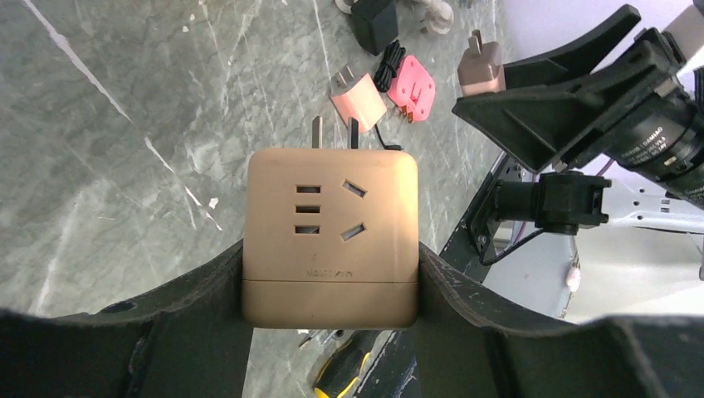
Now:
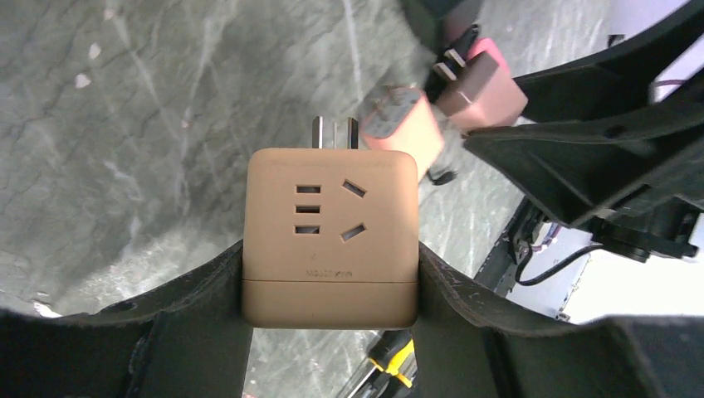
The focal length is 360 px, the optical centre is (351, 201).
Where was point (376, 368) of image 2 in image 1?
hidden
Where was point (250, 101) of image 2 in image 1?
[264, 60]
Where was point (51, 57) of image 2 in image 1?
[175, 16]
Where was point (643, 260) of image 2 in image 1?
[574, 233]
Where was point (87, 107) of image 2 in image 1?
[185, 41]
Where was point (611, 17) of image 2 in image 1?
hidden
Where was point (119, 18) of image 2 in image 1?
[204, 5]
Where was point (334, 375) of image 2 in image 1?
hidden
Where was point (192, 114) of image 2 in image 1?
[233, 59]
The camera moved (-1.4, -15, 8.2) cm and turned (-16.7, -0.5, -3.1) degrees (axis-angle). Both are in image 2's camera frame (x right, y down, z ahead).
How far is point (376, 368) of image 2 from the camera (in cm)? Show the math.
Match in image 1: hidden, so can't triangulate
Depth ≈ 29.6 cm
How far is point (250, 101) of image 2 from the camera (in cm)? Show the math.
Match in image 1: (264, 60)
Lens distortion: small
Corrected for the turn = (264, 60) rotated by (16.7, 0.5, 3.1) degrees = (264, -86)
Disparity in y = -86 − 101 = -187 px
Pixels from centre = -86 − 201 = -287 px
Depth = (focal length × move down − pixels from centre × move ahead) / disparity = (360 × (-15) − (-287) × 8.2) / (-187) = (-5400 − (-2353.4)) / (-187) = -3046.6 / (-187) = 16.3 cm
